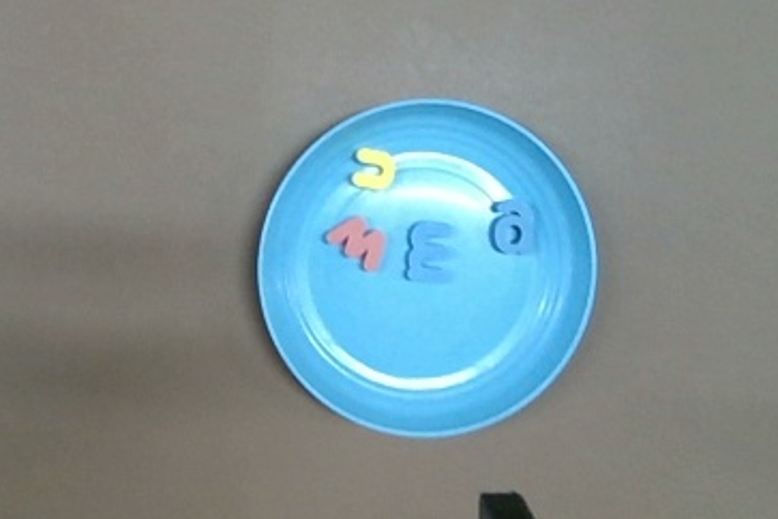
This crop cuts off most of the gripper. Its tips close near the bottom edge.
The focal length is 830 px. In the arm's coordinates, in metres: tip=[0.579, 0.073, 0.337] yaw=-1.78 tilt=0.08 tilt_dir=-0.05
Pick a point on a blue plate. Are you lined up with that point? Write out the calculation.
Blue plate: at (427, 245)
Going straight down, the gripper lands at: (275, 285)
Error right in the picture ≈ 0.091 m
Error up in the picture ≈ 0.021 m
Picture right, in the arm's axes = (cos(yaw), sin(yaw)) = (cos(-1.78), sin(-1.78)) = (-0.208, -0.978)
Picture up, in the arm's axes = (-sin(yaw), cos(yaw)) = (0.978, -0.208)
Move = error right × picture right + error up × picture up = 0.091 × (-0.208, -0.978) + 0.021 × (0.978, -0.208) = (0.002, -0.093) m
Target = tip + move = (0.579, 0.073) + (0.002, -0.093) = (0.581, -0.020) m
Distance to move = √(0.002² + (-0.093)²) = 0.093 m
Lined up (within 0.02 m)? 0.093 ≥ 0.02, so no
